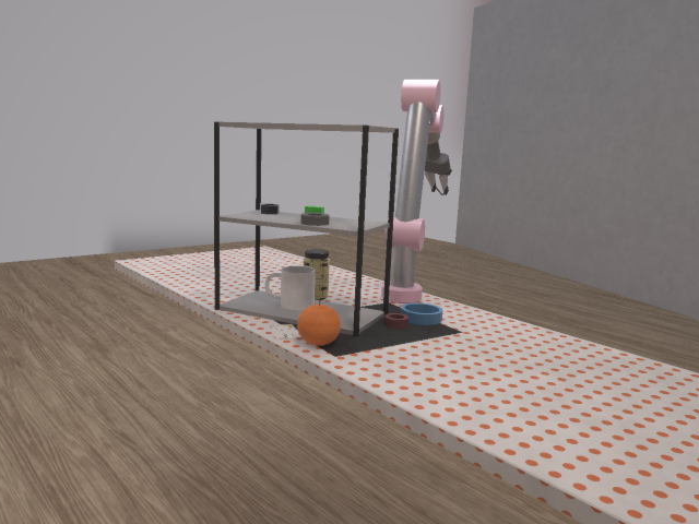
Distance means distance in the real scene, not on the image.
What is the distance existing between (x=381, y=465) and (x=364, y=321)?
0.987 meters

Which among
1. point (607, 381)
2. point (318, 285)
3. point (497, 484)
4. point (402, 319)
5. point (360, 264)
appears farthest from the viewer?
point (497, 484)

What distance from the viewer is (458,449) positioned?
2.653 ft

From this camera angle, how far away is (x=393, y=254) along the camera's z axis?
1.465m

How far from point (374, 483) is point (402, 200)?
39.74 inches

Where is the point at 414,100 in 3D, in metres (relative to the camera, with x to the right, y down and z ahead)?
(0.158, -0.393, 1.458)

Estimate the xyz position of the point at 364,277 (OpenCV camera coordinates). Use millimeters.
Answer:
(42, 46, 1711)

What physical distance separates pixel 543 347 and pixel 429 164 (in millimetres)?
813

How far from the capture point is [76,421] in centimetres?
224.3

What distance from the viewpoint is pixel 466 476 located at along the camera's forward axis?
202.1cm

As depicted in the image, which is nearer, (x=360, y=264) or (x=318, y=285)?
(x=360, y=264)

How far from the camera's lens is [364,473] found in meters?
2.005

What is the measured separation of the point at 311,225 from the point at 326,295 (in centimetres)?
28.7

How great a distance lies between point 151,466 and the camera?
6.461 ft

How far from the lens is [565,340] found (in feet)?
4.055

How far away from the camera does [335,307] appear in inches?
53.52

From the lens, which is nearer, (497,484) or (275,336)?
(275,336)
